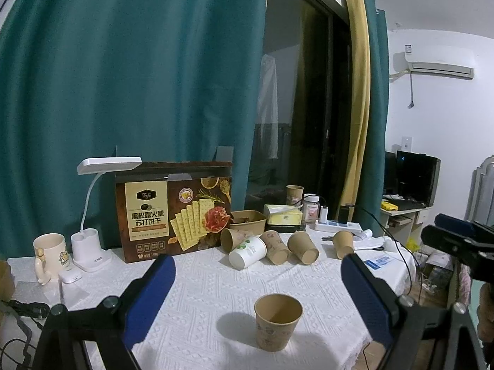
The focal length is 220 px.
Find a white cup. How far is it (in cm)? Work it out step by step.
Pixel: (252, 249)
Edges: (230, 262), (263, 242)
Apparent size = sqrt((263 - 230)^2 + (262 - 242)^2) = 39 px
Physical size: about 10.4 cm
Depth = focal length * physical size / apparent size = 220 * 10.4 / 39 = 58.7 cm
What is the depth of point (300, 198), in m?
0.905
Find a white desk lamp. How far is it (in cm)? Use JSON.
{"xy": [88, 255], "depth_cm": 41.7}
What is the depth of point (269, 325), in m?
0.264
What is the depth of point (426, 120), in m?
1.666
